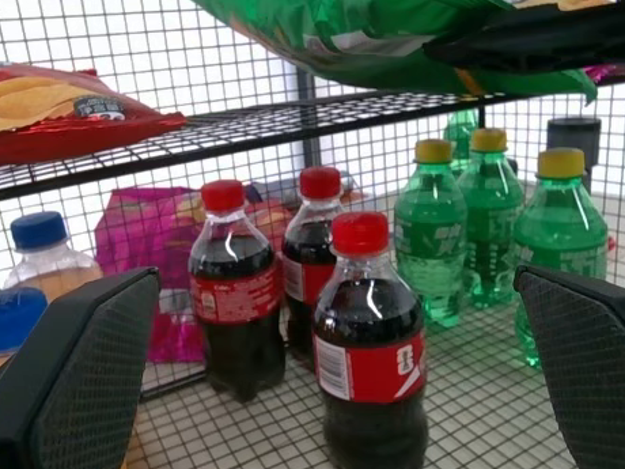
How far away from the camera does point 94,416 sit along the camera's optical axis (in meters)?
0.070

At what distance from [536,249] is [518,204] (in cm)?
9.4

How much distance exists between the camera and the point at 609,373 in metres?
0.076

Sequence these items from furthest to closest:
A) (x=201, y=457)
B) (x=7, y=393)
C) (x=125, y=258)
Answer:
1. (x=125, y=258)
2. (x=201, y=457)
3. (x=7, y=393)

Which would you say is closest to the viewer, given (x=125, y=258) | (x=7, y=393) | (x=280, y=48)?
(x=7, y=393)

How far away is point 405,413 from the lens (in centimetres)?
28.4

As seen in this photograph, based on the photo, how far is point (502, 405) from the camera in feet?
1.191

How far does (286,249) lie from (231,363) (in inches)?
3.48

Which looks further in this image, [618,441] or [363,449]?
[363,449]

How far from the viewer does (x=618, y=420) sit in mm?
75

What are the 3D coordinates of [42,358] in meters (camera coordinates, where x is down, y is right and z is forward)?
(0.016, -0.034, 0.064)

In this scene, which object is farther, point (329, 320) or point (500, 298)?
point (500, 298)

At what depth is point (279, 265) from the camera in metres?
0.376

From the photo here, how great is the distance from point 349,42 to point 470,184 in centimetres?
26.9

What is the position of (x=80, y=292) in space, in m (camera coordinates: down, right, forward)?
(0.009, -0.035, 0.079)

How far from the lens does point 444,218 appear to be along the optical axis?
41.5 centimetres

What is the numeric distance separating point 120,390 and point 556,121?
0.746 metres

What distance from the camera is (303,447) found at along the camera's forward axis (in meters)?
0.337

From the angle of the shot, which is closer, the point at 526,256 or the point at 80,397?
the point at 80,397

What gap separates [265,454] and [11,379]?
29.6cm

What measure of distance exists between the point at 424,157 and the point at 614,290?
345mm

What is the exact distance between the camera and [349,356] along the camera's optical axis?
274 mm

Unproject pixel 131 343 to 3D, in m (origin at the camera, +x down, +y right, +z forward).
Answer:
(0.018, -0.030, 0.085)
